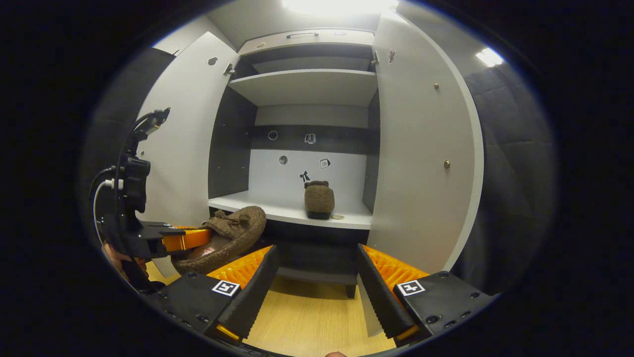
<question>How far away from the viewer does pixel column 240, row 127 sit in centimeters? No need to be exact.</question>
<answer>52</answer>
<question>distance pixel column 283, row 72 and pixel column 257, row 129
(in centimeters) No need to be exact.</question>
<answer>33</answer>
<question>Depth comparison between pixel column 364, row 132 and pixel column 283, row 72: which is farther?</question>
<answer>pixel column 364, row 132</answer>
